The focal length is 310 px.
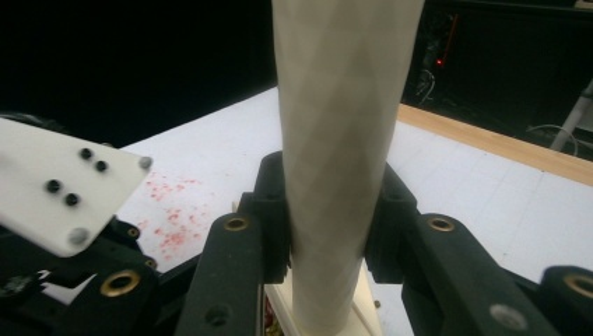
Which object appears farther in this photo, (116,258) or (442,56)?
(442,56)

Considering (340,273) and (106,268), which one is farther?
(106,268)

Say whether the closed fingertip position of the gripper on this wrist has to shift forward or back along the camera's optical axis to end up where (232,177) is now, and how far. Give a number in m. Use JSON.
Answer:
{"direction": "forward", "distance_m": 0.218}

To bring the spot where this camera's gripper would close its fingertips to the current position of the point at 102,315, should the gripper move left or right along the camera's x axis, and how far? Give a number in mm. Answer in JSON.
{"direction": "left", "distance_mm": 41}

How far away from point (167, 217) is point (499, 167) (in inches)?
14.01

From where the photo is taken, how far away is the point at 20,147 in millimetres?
101

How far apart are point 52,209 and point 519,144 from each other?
1.618ft

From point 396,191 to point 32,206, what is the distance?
11.2cm

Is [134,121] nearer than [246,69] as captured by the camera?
Yes

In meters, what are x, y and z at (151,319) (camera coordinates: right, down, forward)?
(-0.027, 0.028, 0.056)

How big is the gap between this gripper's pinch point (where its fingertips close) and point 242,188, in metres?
0.212

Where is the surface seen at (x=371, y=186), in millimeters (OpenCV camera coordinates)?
(17, 4, 69)

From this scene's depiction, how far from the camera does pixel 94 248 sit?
16.1 centimetres

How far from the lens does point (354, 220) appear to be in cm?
7.4

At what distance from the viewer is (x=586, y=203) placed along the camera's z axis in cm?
28.9

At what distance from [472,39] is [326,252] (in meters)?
1.823

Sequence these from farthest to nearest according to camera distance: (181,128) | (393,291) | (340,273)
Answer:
(181,128) > (393,291) > (340,273)

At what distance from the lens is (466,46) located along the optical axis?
156.3 centimetres

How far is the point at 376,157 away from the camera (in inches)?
2.53

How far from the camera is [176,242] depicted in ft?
0.843

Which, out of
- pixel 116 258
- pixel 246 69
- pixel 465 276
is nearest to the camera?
pixel 465 276

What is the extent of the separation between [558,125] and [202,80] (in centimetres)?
151.8

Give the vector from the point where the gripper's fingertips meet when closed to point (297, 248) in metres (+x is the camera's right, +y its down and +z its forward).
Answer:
(-0.008, 0.016, -0.028)

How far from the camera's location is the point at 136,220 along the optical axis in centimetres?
27.9

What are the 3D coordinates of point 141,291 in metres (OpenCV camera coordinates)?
(-0.028, 0.023, 0.055)

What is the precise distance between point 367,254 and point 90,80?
979 millimetres

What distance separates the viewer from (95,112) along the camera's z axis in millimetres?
866
